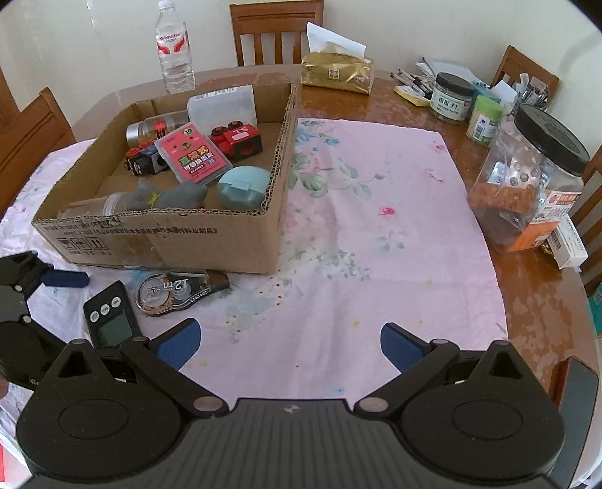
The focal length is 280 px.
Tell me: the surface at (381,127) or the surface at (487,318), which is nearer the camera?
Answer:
surface at (487,318)
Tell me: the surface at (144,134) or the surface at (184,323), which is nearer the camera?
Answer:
surface at (184,323)
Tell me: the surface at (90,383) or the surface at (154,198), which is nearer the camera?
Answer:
surface at (90,383)
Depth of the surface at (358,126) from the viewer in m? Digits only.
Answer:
0.370
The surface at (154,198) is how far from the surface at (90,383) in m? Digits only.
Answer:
0.205
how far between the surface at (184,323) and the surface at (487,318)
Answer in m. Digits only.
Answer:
0.242
